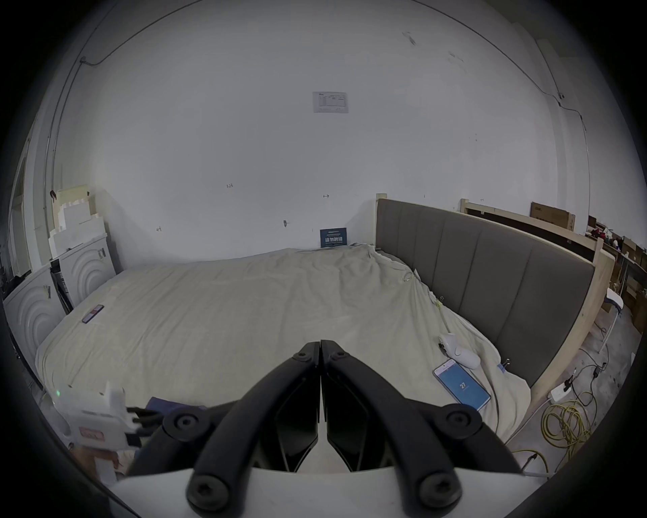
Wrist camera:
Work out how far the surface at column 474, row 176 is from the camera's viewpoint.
123.7 centimeters
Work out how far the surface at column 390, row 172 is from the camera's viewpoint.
117.0 centimeters
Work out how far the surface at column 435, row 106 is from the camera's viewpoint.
100.3 centimeters
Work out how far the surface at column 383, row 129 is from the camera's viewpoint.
105.8 centimeters
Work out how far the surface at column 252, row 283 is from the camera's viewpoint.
79.7 centimeters
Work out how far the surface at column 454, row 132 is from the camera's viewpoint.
109.0 centimeters
